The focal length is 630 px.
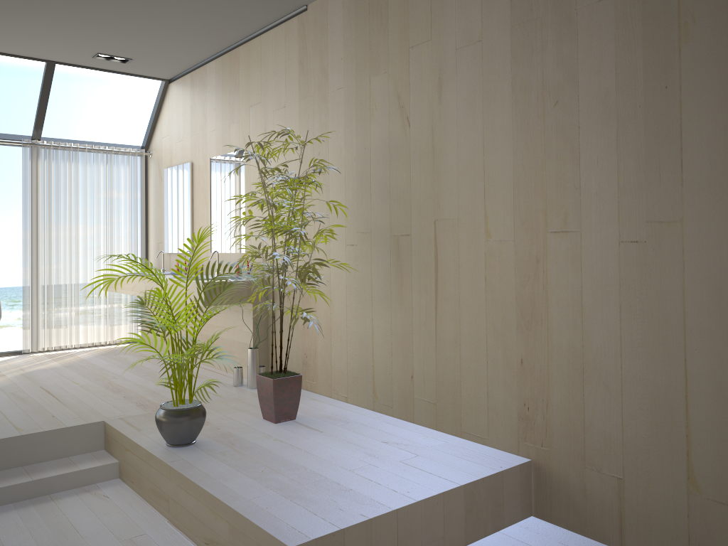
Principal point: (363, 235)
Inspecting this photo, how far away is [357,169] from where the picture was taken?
405 cm

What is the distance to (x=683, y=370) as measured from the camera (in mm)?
2453

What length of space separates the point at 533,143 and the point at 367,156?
125 centimetres

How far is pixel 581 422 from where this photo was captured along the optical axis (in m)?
2.80

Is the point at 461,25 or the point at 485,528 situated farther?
the point at 461,25

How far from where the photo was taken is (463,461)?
2.98 metres

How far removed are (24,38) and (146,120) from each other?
11.7 meters

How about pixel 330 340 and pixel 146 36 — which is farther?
pixel 146 36

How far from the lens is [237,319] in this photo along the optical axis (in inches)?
198

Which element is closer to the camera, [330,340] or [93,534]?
[93,534]

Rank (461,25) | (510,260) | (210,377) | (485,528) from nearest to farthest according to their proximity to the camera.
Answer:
1. (485,528)
2. (510,260)
3. (461,25)
4. (210,377)

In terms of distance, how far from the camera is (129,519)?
118 inches

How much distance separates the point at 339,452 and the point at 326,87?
7.90 ft

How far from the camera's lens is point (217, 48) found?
547 cm

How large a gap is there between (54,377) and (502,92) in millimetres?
4155

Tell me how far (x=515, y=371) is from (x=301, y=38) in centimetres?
284

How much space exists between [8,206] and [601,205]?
51.0ft

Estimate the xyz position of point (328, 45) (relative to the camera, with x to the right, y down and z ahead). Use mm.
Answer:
(-240, -1294, 4299)

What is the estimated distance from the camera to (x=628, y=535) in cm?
262

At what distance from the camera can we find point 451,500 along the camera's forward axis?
265 centimetres

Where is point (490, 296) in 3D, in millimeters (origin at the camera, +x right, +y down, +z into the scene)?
(642, 313, 3200)

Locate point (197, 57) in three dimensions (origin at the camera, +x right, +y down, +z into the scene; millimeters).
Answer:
(-1516, -1613, 5724)

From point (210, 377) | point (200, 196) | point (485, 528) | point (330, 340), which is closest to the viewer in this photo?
point (485, 528)
